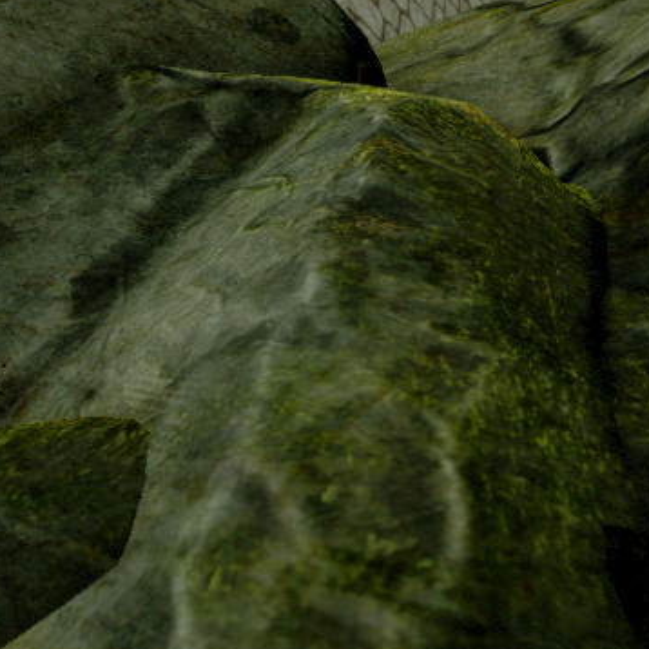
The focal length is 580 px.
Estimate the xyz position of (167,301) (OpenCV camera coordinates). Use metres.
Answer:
(-0.27, -0.03, 1.09)

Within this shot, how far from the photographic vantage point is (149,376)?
0.89 metres

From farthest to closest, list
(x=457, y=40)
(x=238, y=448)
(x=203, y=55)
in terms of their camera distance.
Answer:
(x=457, y=40), (x=203, y=55), (x=238, y=448)

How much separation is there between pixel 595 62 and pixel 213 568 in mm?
1798

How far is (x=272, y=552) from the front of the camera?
0.46m

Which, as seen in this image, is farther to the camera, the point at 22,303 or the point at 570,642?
the point at 22,303

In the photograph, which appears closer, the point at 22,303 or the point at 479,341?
the point at 479,341

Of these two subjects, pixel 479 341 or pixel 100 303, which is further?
pixel 100 303

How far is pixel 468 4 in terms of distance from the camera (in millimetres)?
7236

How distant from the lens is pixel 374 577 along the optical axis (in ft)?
1.35

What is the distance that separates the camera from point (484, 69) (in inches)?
80.5

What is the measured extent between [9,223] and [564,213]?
1.21 meters

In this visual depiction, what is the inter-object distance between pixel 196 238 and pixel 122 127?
1.53ft

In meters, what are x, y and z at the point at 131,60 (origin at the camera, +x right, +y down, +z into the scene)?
(-0.50, -0.69, 1.75)

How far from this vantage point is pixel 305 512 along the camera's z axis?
0.48 meters

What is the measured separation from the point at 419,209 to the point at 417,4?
611 cm

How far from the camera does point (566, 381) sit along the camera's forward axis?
0.70 metres

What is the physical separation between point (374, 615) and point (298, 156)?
0.98 metres

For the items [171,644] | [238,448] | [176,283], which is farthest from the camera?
[176,283]

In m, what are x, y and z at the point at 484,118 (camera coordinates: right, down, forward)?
(0.35, -0.43, 1.28)

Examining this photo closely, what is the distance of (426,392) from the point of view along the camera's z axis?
591mm

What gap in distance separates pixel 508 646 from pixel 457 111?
3.50ft

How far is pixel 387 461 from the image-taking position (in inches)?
20.3
